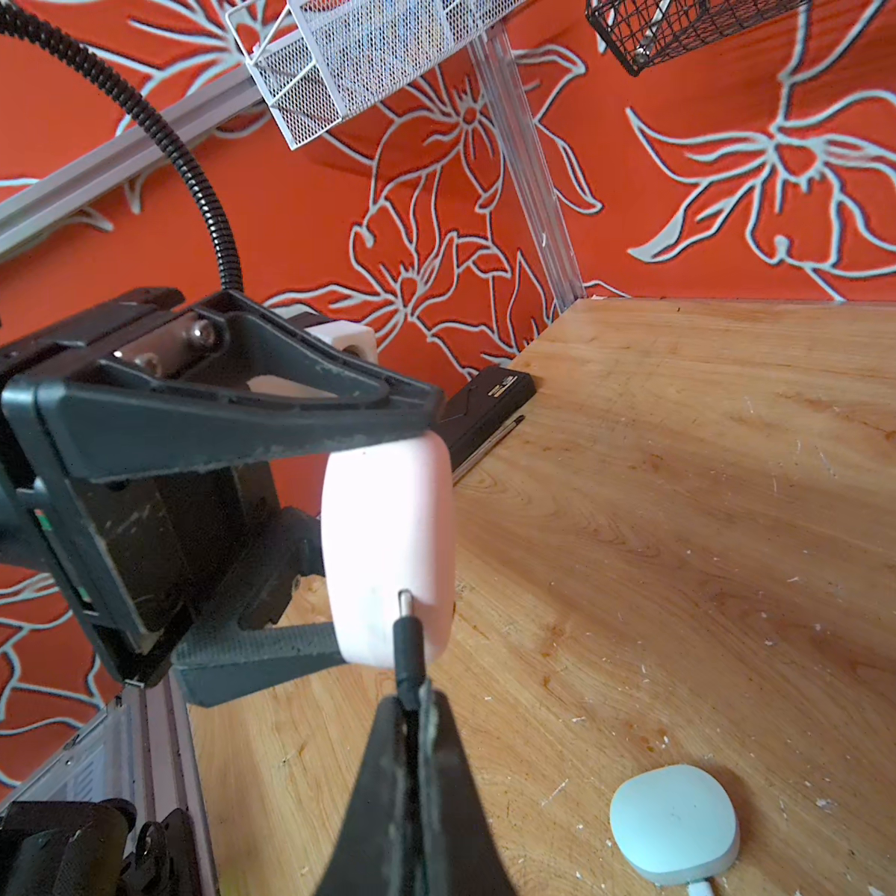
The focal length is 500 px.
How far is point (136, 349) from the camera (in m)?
0.12
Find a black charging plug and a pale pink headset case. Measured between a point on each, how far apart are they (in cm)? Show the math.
Black charging plug: at (405, 639), depth ≈ 10.2 cm
Pale pink headset case: at (385, 527), depth ≈ 11.0 cm
Offset across the image ≈ 2.1 cm
Depth offset = 11.0 - 10.2 = 0.8 cm
Total distance = √(offset across the image² + depth offset²) = √(2.1² + 0.8²) = 2.2 cm
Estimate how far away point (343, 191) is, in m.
0.61
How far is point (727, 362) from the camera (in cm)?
51.7
